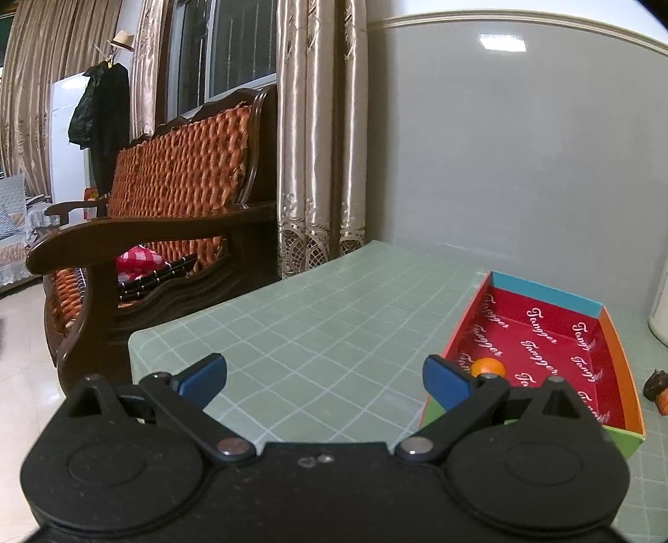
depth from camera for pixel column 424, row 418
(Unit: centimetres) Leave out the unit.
19.6
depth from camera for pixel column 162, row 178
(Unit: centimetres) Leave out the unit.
103.4
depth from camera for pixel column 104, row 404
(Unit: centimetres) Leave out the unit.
6.6
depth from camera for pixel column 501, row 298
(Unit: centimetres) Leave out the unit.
35.3
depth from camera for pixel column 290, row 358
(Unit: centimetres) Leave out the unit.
28.6
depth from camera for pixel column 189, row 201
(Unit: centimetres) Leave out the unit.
86.6
